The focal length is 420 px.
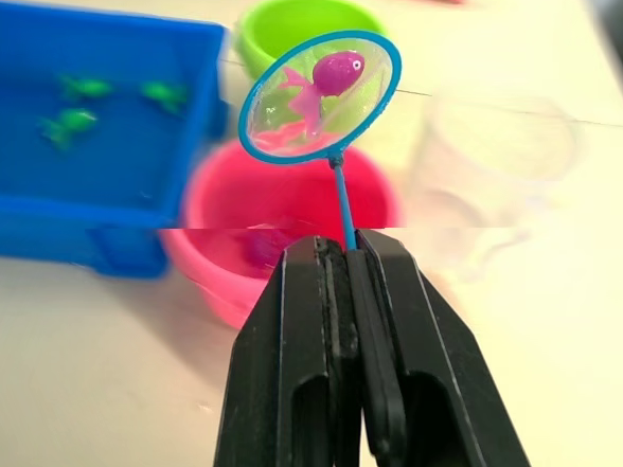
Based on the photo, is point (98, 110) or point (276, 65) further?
point (98, 110)

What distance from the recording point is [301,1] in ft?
1.072

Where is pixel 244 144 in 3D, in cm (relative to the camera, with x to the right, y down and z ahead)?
(-3.1, -4.2, 19.4)

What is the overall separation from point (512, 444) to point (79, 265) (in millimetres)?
280

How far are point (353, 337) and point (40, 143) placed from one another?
349 mm

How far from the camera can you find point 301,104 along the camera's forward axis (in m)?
0.193

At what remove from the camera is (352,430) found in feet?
0.203

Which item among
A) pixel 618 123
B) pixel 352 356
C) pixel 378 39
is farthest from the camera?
pixel 618 123

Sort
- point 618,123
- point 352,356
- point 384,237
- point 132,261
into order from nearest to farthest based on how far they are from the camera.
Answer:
1. point 352,356
2. point 384,237
3. point 132,261
4. point 618,123

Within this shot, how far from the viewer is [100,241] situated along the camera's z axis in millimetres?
239

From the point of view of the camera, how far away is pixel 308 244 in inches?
3.14

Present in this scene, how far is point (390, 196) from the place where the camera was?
22.8cm

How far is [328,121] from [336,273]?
0.418 ft

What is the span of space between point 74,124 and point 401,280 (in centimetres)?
34.4

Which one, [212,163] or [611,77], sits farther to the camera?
[611,77]

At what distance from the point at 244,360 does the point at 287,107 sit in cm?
15.5

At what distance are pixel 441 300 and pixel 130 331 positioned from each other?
0.799ft

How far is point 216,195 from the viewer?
0.234 metres

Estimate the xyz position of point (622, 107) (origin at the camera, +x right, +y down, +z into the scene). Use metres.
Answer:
(0.335, -0.136, 0.432)

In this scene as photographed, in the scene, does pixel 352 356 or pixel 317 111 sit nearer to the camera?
pixel 352 356

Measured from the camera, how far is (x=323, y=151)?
18.6 centimetres

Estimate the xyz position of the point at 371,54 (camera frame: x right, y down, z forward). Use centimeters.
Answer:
(2.7, -8.1, 18.6)

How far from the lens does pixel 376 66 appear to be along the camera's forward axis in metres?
0.185
